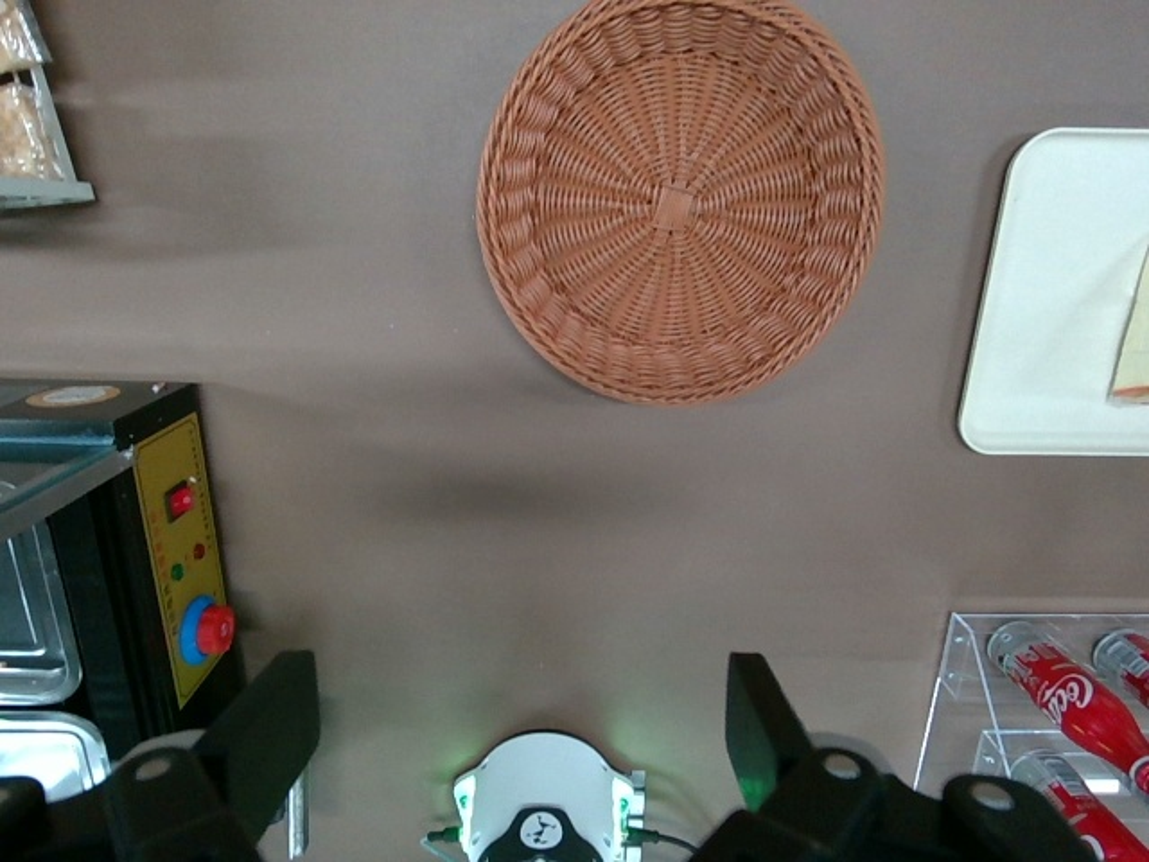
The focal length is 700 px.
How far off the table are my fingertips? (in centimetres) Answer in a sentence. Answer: I'd estimate 44.5 cm.
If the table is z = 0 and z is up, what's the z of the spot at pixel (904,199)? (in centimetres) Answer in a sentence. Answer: Its height is 0.0 cm.
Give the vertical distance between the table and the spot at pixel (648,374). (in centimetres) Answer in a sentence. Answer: It's 3.6 cm up.
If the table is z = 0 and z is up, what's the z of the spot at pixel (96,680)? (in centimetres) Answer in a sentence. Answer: It's 12.2 cm up.
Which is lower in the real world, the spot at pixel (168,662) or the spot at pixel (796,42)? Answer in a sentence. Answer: The spot at pixel (796,42) is lower.
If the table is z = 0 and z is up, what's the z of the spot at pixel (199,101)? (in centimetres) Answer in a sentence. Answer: It's 0.0 cm up.
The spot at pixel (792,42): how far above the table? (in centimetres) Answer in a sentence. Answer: Its height is 5.0 cm.
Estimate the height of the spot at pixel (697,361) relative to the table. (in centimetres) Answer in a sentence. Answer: Its height is 2.7 cm.
